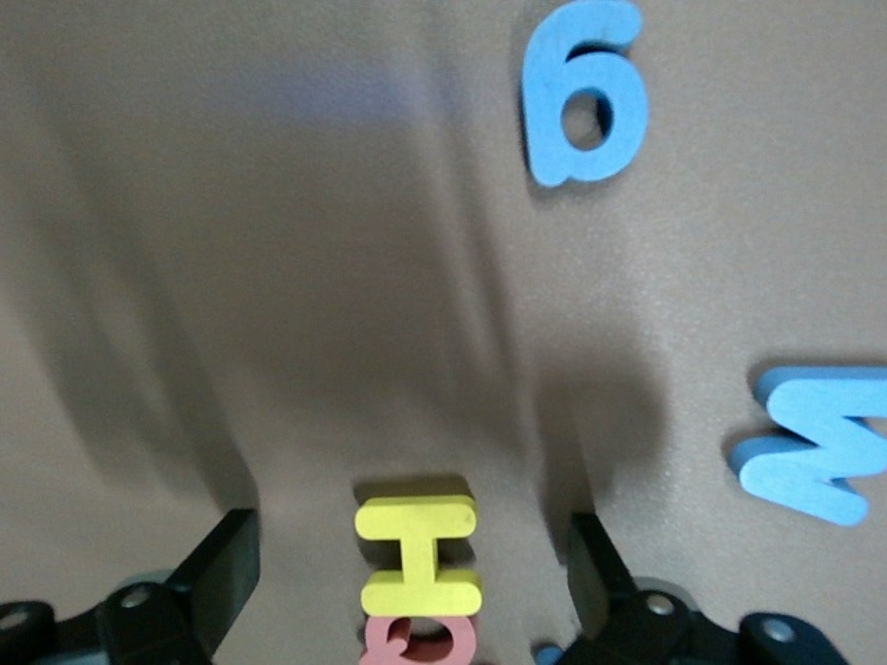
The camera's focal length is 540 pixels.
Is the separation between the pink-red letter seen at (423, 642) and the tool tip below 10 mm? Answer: Nope
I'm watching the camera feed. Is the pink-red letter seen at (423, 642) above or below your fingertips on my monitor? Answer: Below
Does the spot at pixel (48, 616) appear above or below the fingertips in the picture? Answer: Below
